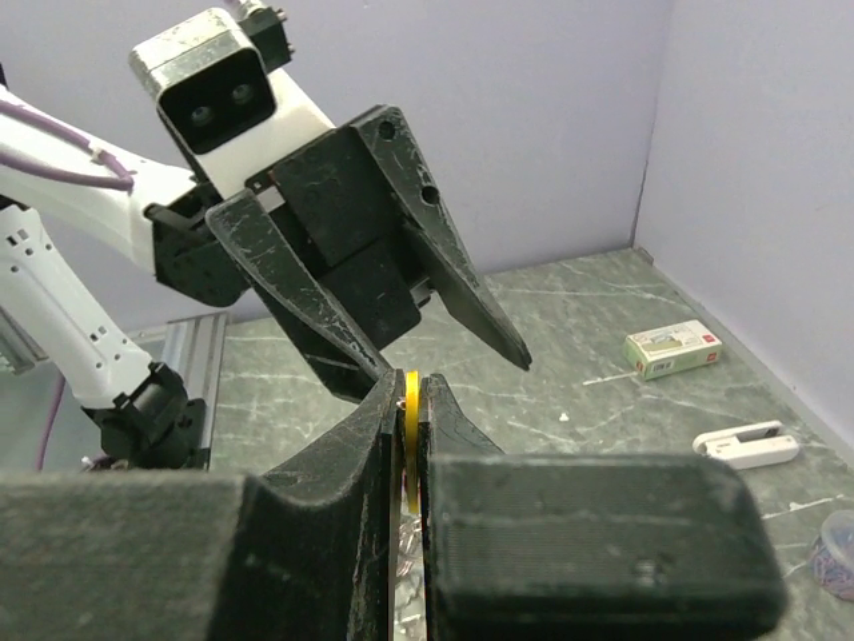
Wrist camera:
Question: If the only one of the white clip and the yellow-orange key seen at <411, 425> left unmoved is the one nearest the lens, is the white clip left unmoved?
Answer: no

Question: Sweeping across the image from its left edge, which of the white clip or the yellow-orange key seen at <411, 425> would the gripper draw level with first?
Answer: the yellow-orange key

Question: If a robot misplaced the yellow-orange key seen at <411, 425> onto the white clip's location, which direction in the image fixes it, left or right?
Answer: left

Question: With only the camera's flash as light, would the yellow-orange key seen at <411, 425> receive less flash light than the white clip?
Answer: no

